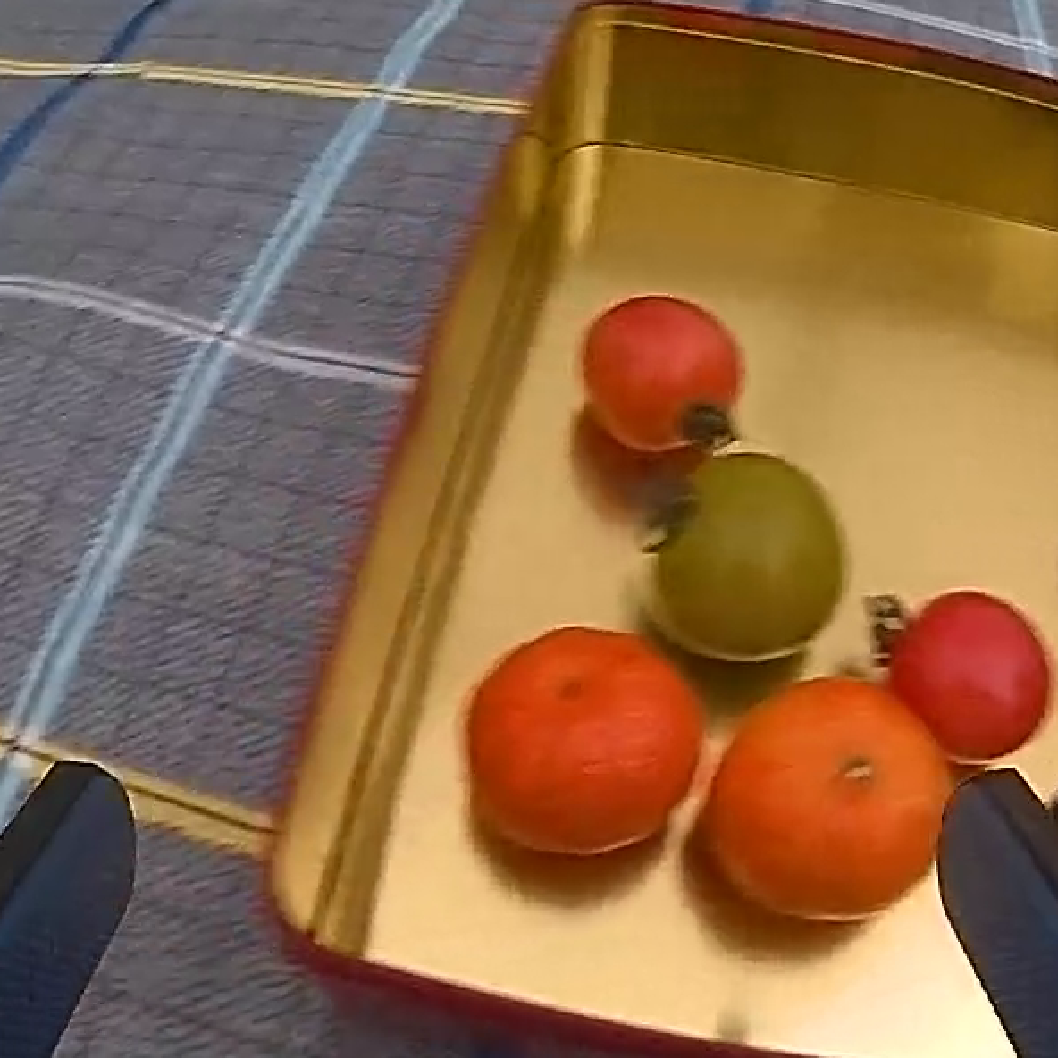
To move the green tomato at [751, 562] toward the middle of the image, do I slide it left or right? Left.
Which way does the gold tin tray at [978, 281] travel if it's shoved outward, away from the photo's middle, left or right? Right.
